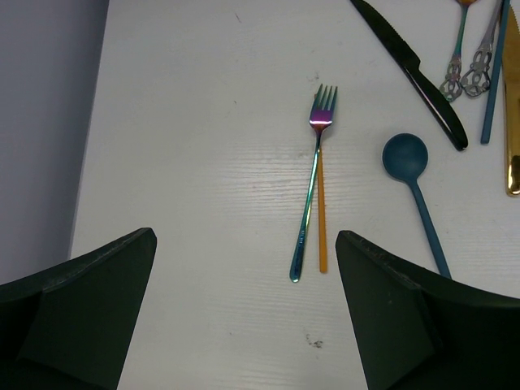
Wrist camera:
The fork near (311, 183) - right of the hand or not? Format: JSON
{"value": true}
